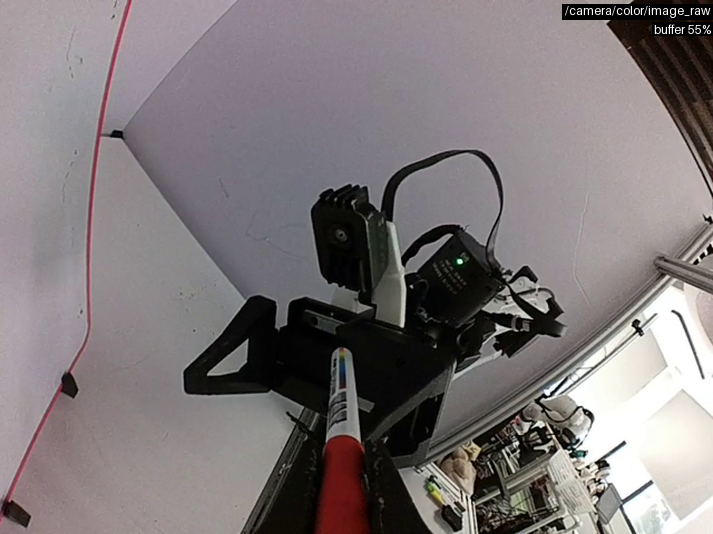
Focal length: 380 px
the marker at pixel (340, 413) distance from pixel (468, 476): 1432 mm
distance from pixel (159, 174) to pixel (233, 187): 205 mm
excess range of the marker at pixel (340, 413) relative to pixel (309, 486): 40 mm
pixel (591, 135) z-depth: 611 mm
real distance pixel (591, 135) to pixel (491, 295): 583 mm
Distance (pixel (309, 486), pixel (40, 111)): 255 mm
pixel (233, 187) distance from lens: 772 mm
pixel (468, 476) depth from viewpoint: 1224 mm
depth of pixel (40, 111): 172 mm
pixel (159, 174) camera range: 800 mm
